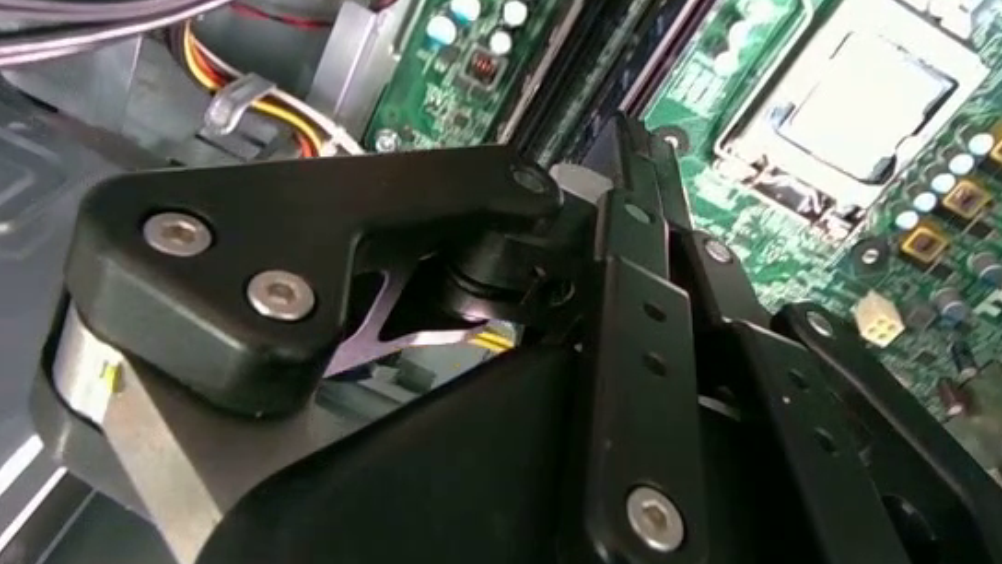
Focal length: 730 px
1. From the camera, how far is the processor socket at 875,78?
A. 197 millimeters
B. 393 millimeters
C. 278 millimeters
A.
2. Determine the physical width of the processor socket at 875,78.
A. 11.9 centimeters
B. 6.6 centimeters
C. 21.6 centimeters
B.
